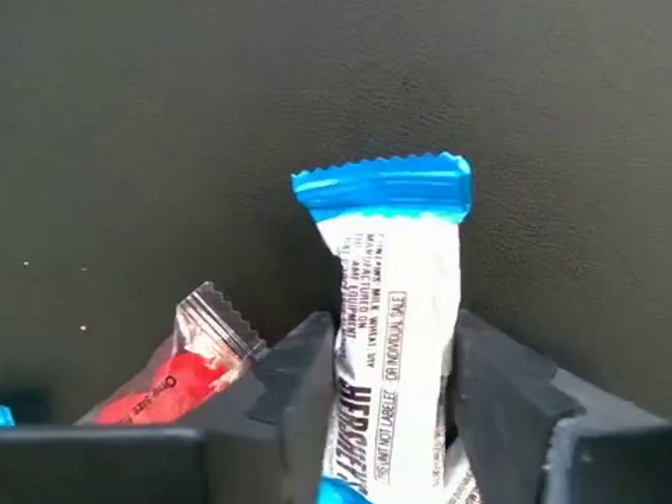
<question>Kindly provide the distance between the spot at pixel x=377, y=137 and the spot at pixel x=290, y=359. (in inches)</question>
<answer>About 1.9in</answer>
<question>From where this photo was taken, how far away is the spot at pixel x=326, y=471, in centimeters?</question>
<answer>About 9.6cm</answer>
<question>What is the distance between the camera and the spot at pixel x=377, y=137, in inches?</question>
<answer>About 3.7in</answer>
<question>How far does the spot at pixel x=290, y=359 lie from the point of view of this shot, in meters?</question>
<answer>About 0.077m</answer>
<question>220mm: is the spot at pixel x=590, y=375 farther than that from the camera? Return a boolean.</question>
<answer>False</answer>
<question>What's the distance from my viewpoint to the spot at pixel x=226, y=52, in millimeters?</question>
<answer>About 93mm</answer>
